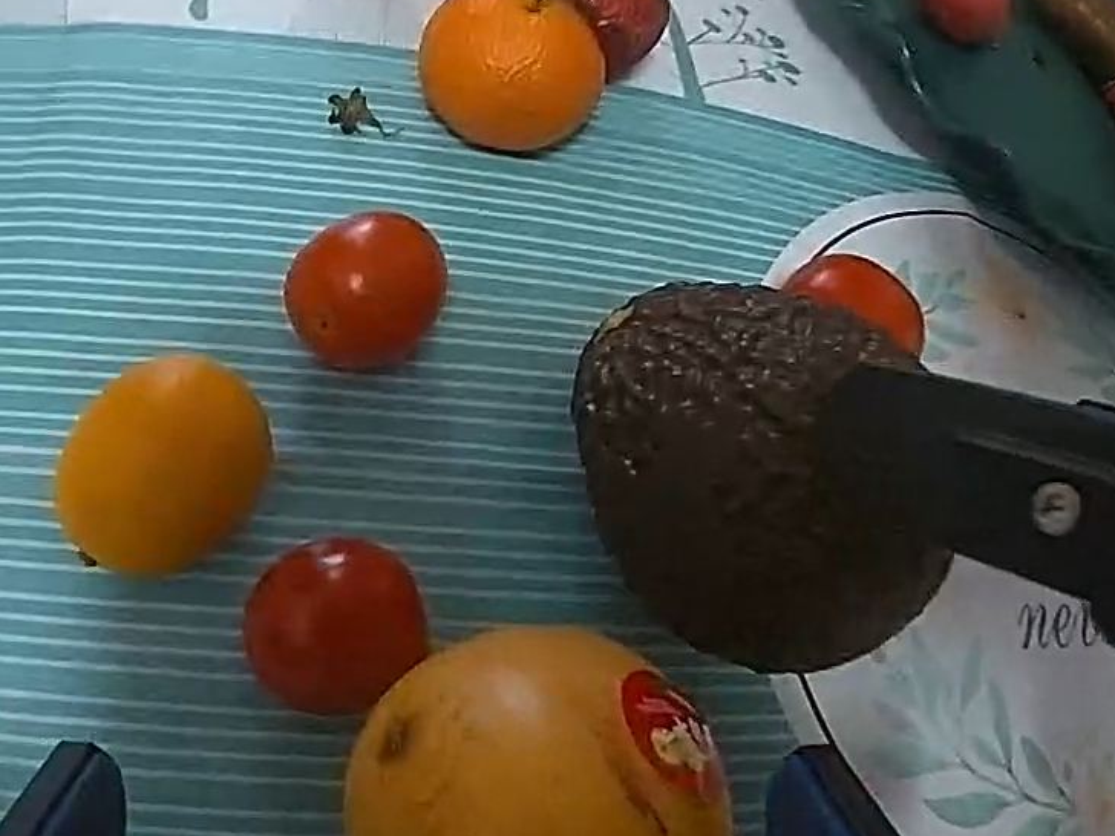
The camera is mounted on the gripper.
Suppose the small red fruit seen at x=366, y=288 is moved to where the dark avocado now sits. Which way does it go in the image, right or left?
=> right
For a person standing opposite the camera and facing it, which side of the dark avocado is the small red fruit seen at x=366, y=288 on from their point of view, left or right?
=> right
